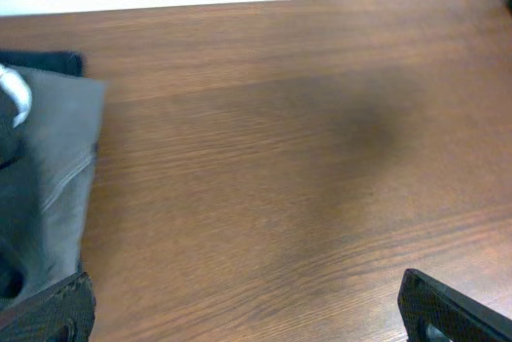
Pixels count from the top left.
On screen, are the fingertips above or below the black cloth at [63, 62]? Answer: below
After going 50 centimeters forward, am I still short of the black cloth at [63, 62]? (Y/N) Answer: N
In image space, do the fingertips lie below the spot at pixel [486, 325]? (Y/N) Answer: N
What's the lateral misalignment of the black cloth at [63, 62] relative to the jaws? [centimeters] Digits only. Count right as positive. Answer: -20.9
